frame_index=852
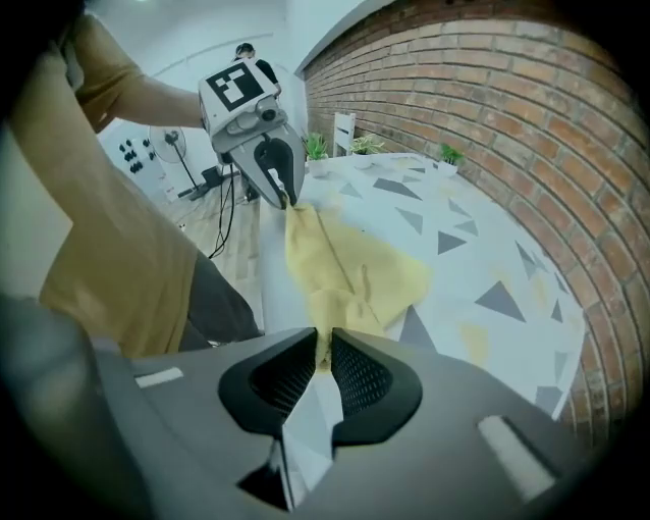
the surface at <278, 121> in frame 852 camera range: 15.6 cm
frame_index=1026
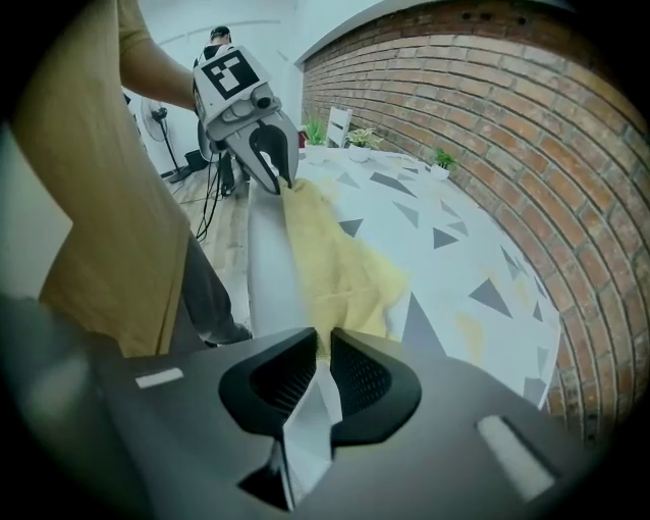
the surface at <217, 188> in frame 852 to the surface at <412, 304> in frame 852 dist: 287.8 cm
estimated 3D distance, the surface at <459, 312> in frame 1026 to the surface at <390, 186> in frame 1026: 28.4 cm
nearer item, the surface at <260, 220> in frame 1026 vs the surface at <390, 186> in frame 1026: the surface at <260, 220> in frame 1026
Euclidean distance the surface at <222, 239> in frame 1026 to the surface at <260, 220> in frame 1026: 114.1 cm
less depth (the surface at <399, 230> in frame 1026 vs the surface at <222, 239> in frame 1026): the surface at <399, 230> in frame 1026
